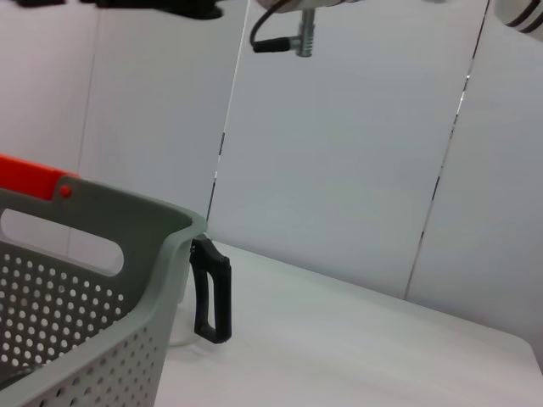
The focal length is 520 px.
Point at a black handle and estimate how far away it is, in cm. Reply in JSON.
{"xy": [206, 259], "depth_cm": 52.9}
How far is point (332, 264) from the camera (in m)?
0.933
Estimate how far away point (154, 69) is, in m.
0.703
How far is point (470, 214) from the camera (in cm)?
85.7
